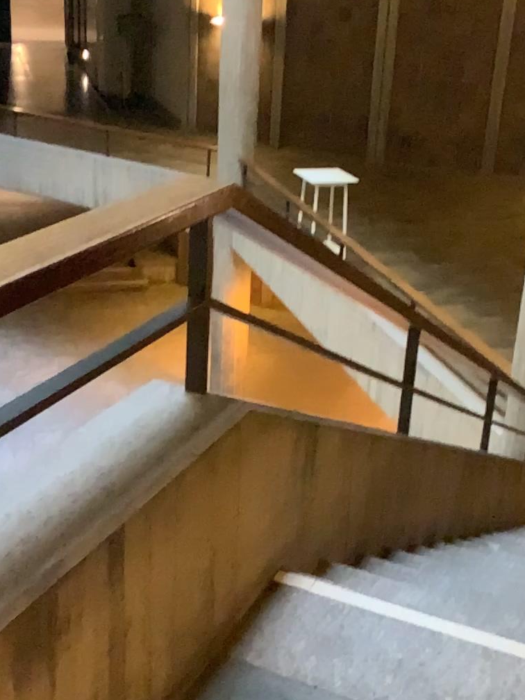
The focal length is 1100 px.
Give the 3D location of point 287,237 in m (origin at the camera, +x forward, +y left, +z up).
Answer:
(2.62, -0.06, 0.27)

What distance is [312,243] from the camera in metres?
2.64

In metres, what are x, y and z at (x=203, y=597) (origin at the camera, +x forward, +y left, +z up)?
(2.22, 0.12, -0.49)

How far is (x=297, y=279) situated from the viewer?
9.48 feet

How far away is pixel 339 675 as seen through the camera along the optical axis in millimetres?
2241

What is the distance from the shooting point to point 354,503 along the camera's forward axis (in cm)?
315

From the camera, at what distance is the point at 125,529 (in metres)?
1.82

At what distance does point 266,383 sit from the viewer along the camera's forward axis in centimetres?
266

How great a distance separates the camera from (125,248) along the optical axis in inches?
71.3

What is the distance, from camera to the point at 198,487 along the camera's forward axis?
2.09 metres

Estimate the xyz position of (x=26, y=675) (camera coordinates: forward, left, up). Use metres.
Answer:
(1.64, 0.35, -0.48)

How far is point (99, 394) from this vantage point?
226 cm
